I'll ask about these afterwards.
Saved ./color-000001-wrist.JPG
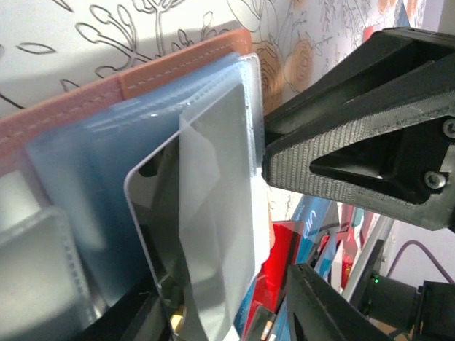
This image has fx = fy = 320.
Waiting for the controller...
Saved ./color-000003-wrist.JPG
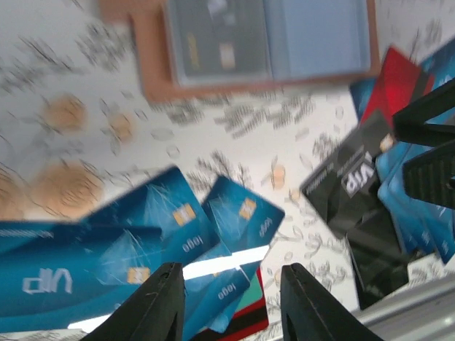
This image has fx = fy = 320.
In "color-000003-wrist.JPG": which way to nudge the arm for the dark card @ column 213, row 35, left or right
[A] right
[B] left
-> B
